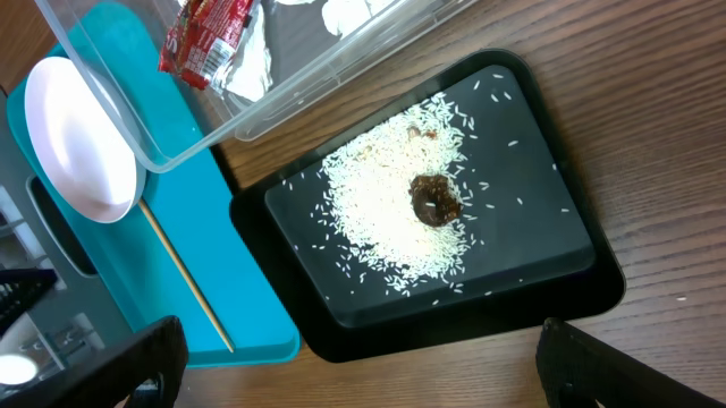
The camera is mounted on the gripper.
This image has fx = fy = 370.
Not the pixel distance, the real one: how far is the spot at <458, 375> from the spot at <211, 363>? The distance is about 12.6 inches.
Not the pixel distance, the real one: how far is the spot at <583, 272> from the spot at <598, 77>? The distance is about 5.4 inches.
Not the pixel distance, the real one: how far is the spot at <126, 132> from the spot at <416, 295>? The distance is about 10.5 inches.
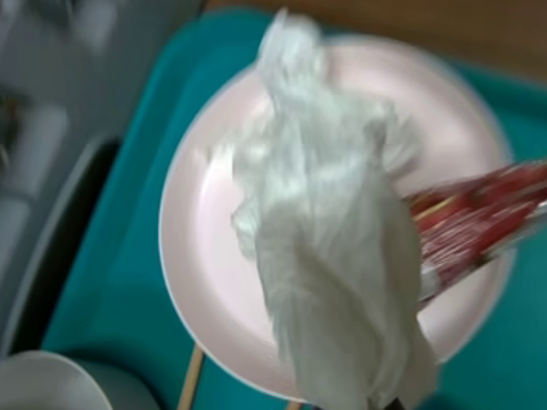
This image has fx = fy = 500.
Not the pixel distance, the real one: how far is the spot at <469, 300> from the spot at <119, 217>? The distance is about 8.5 inches.
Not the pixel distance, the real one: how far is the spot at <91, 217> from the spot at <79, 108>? The distance is about 2.6 inches.
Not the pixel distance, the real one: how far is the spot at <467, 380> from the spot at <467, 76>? The distance is about 6.2 inches.
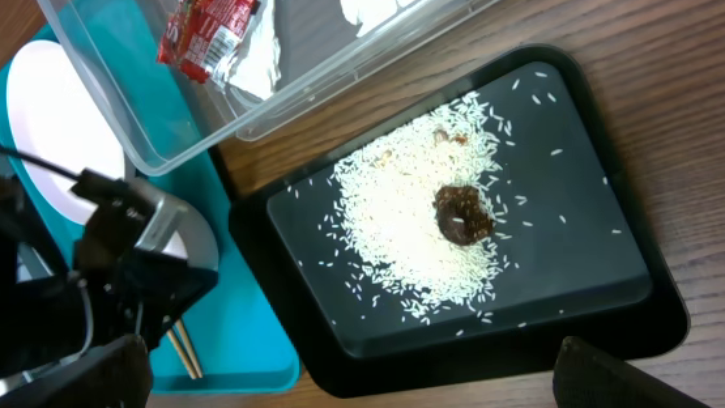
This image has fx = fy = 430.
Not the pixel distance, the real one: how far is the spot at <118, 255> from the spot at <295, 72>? The distance is about 7.0 inches.
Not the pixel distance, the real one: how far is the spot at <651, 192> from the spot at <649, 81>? The distance is about 2.5 inches.
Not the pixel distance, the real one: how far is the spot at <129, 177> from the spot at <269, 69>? The distance is about 7.1 inches.
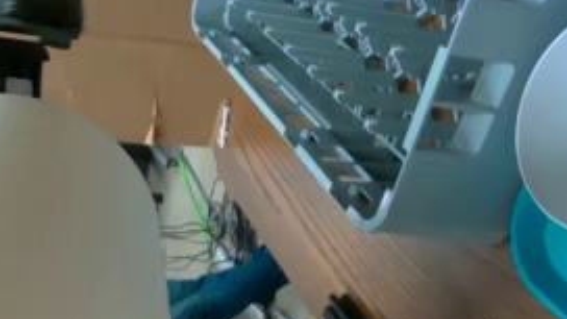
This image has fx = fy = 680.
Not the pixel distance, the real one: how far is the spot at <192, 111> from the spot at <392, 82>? The distance is about 18.4 inches.
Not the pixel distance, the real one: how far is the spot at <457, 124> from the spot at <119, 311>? The distance is about 15.8 inches.
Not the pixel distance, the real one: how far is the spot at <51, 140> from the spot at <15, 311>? The distance is about 1.4 inches.
